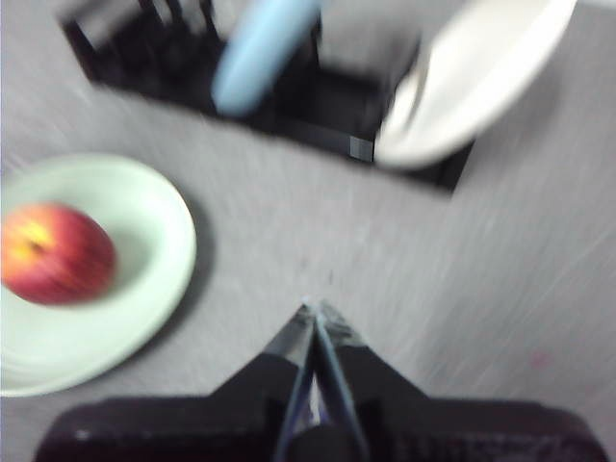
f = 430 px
- Depth-wise, how much farther is the surface at <172, 101> than the surface at <233, 317>? Measure in cm.
- About 11.3 centimetres
- At what distance from the camera does the plate seen at <145, 250> appear? Measure in cm.
- About 35.9 centimetres
- How far apart are the plate seen at <145, 250> and the surface at <328, 345> in real space, point to point? Measure in cm.
- About 29.6 centimetres
- Would the surface at <572, 276> be more than 24 centimetres from the camera in this shot? Write 1 for yes and 0 for no.
- 1
- What's the z-distance of the surface at <339, 245> from the camera? Measure in cm.
- About 35.9 centimetres
